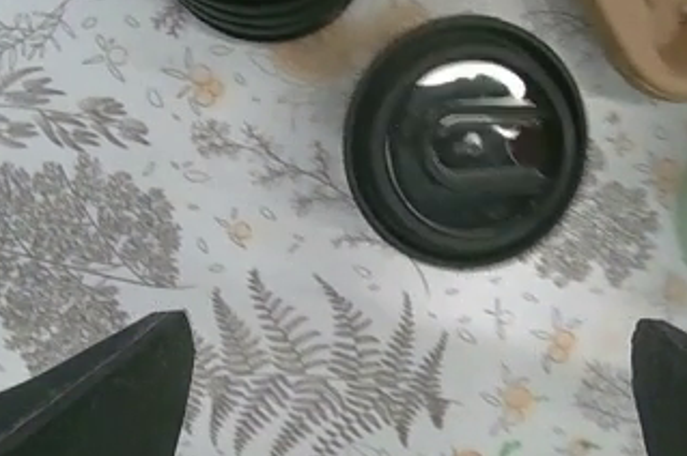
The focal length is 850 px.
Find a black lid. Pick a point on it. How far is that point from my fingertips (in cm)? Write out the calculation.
Where the fingertips would meet: pixel (408, 338), depth ≈ 14.9 cm
Black lid: pixel (464, 119), depth ≈ 28.4 cm
Forward = object depth - fingertip depth = 28.4 - 14.9 = 13.5 cm
Right of the fingertips ≈ 1.7 cm
Down from the fingertips ≈ -5.7 cm
Straight-line distance = sqrt(forward^2 + right^2 + down^2) = sqrt(13.5^2 + 1.7^2 + (-5.7)^2) = 14.8 cm
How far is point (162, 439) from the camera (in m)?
0.138
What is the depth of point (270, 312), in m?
0.397
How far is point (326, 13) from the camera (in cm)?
33.2
